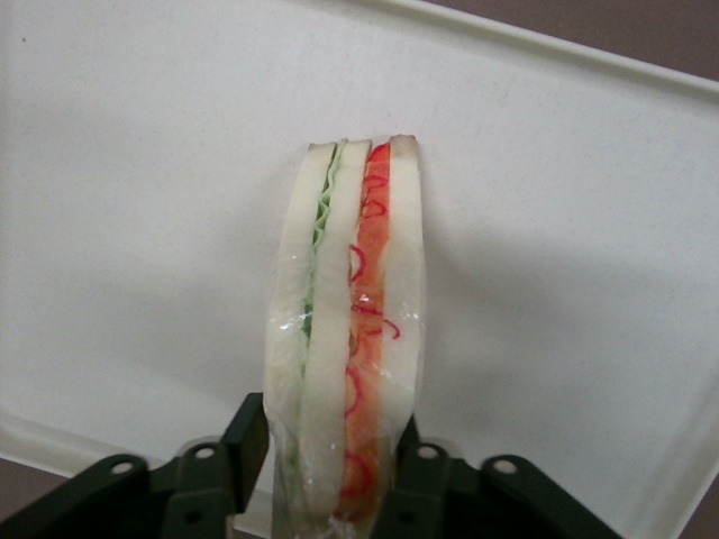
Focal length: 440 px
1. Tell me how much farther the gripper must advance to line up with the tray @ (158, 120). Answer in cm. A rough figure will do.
5 cm.
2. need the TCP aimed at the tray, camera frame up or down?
Up.
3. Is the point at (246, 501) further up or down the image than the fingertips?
Down.
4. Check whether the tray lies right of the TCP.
Nope.
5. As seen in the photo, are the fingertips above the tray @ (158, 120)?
Nope.
